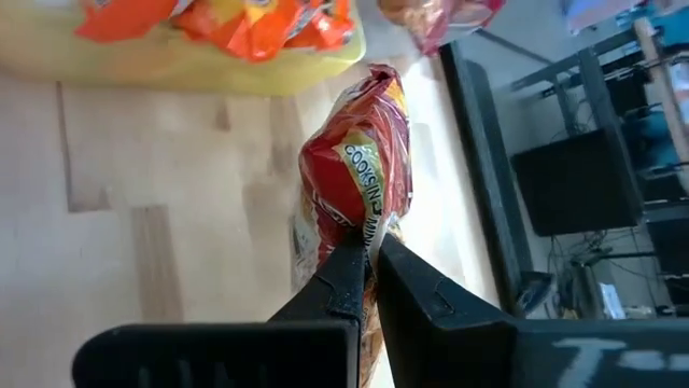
**Question:** distance camera the point at (253,108)
**Answer:** 23.8cm

**Question:** What depth does the camera see the crinkly red plastic noodle packet at (355,184) at?
**Answer:** 9.6cm

**Question:** Estimate the camera's range to the point at (457,261).
**Answer:** 34.4cm

**Question:** What's the distance from my viewpoint to the point at (122,265)?
**Answer:** 17.0cm

**Question:** the point at (137,71) further than 40cm from cam
True or false?
**Answer:** false

**Question:** How much is the distance from the point at (122,265) to the crinkly red plastic noodle packet at (355,184)?
**Answer:** 13.9cm

**Question:** Distance from the point at (132,110) to the point at (581,254)?
**Answer:** 320.0cm

**Question:** What is the distance between the camera and the point at (561,213)?
**Answer:** 221.1cm

